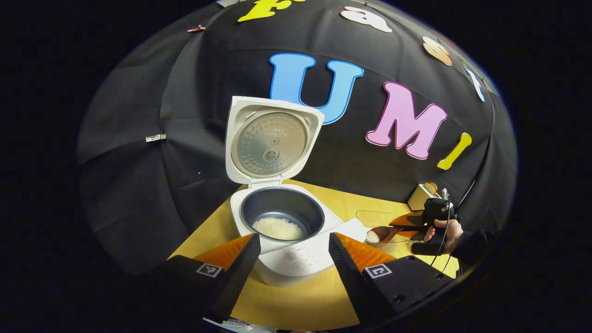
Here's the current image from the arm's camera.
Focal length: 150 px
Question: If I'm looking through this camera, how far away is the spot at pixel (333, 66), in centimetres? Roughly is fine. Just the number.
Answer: 38

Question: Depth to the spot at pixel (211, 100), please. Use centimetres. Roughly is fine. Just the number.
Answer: 50

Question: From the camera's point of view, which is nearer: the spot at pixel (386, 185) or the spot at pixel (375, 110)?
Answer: spot at pixel (375, 110)

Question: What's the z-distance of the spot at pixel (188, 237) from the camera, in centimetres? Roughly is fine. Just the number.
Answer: 30

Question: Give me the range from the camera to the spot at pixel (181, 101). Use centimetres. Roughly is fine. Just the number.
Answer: 43

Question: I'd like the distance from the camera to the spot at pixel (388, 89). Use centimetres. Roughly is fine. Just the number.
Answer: 38

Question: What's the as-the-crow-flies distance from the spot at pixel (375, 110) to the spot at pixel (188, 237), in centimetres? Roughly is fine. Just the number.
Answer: 77

